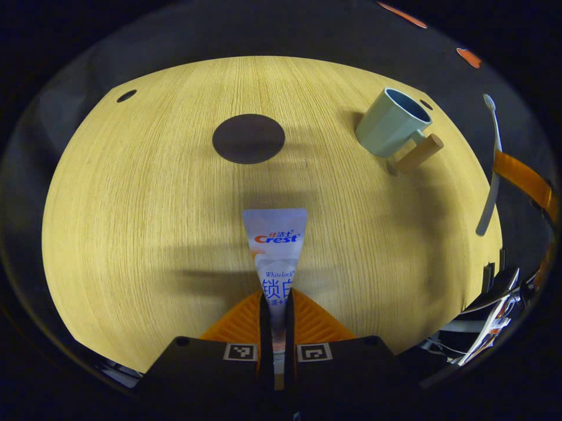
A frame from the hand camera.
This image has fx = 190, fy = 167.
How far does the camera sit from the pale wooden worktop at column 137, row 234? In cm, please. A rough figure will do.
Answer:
Approximately 15 cm.
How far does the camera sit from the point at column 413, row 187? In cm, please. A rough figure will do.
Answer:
Approximately 20 cm.
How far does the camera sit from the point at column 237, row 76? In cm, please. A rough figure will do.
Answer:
Approximately 22 cm.
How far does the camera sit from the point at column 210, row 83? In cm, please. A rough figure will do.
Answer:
Approximately 21 cm.
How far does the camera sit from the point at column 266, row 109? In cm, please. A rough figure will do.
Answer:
Approximately 20 cm.
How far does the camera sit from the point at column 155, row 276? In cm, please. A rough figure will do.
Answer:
Approximately 14 cm.
